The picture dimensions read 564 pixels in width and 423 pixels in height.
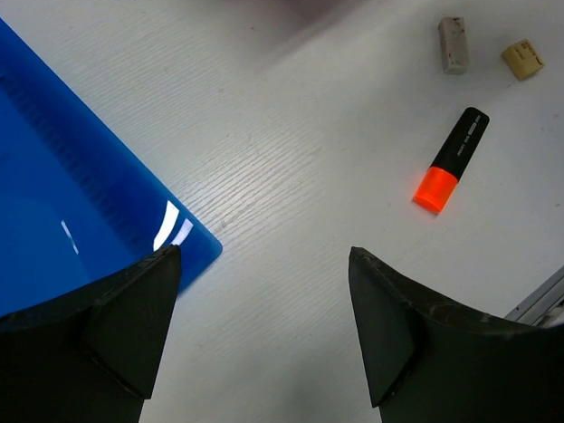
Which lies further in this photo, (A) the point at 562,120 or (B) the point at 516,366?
(A) the point at 562,120

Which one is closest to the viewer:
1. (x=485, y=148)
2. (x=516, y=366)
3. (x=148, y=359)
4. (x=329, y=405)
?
(x=516, y=366)

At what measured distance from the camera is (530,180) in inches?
12.82

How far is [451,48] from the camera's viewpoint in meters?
0.335

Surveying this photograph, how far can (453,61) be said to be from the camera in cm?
33.2

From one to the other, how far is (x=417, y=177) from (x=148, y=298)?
269mm

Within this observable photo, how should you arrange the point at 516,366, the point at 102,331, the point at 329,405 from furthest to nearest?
1. the point at 329,405
2. the point at 102,331
3. the point at 516,366

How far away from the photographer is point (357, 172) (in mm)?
314

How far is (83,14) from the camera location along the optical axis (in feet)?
1.060

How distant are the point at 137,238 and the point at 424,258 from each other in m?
0.237

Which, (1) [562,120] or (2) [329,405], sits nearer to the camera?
(2) [329,405]

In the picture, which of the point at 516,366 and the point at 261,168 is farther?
the point at 261,168

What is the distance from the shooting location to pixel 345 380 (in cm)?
28.0

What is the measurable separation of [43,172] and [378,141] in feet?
0.924

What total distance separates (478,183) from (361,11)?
7.82 inches

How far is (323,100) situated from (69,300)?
0.283 m

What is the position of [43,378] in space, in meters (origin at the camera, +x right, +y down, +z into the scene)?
(-0.043, 0.030, 0.063)

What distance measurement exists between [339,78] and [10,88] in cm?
28.0

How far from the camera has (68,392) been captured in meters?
0.070

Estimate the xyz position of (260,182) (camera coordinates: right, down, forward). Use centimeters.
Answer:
(-1.9, -2.5, 30.5)

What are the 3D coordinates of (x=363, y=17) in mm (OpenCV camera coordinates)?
(79, -188, 346)

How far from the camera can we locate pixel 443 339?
6.4 cm

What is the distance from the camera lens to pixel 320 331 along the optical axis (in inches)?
11.24
